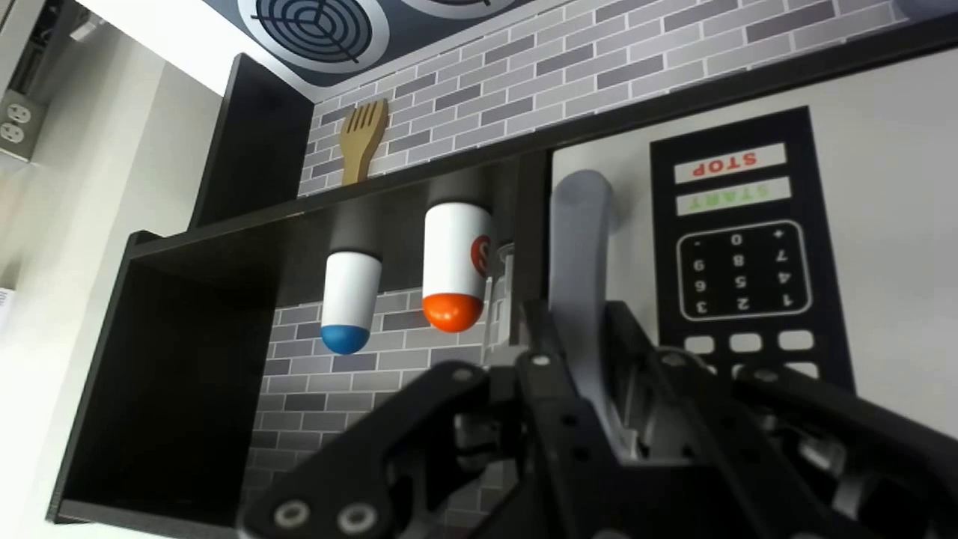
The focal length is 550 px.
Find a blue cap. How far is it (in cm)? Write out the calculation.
Location: (344, 337)
Opposite edges: (322, 339), (367, 339)
Apparent span = 367 - 322 = 45 px
Actual span ≈ 2.6 cm
Distance = focal length × actual span / apparent span = 550 × 2.6 / 45 = 31.8 cm
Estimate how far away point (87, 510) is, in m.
0.315
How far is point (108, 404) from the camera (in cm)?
35.0
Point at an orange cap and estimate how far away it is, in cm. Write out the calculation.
Location: (450, 309)
Opposite edges: (424, 313), (481, 313)
Apparent span = 481 - 424 = 57 px
Actual span ≈ 2.6 cm
Distance = focal length × actual span / apparent span = 550 × 2.6 / 57 = 25.1 cm
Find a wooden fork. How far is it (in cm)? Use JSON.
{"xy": [361, 135], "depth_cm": 47.5}
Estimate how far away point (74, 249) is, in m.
0.699
